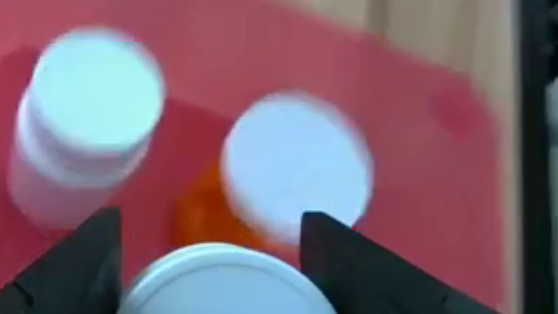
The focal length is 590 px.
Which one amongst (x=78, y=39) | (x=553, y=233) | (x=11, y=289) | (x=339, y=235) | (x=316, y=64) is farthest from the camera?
(x=553, y=233)

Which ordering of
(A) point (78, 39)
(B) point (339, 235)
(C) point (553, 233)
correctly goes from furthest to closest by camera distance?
(C) point (553, 233) → (A) point (78, 39) → (B) point (339, 235)

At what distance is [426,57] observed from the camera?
32.7 centimetres

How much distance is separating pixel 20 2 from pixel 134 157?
3.46 inches

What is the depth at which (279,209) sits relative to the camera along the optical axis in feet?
0.543

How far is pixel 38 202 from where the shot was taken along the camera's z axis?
0.178m

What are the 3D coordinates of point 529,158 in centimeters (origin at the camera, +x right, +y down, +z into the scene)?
(12.4, 0.1, 32.5)

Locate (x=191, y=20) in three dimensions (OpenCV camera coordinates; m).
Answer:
(-0.032, -0.049, 0.208)

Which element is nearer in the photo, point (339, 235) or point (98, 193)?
point (339, 235)

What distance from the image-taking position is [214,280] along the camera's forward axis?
0.080 meters

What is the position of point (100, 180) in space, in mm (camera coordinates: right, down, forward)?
(-50, 7, 160)

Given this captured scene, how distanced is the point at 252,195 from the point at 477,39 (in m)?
0.231

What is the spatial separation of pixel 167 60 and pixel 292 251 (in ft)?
0.334

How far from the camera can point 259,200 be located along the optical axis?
16.4 centimetres

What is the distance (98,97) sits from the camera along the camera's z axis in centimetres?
15.1

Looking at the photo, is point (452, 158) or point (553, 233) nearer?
point (452, 158)

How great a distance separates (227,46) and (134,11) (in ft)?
0.120

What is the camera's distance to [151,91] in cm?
15.7

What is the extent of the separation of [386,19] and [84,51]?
0.206m

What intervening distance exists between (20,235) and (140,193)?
0.048 metres

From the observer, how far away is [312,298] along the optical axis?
8.3 cm

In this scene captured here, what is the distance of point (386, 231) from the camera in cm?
25.4
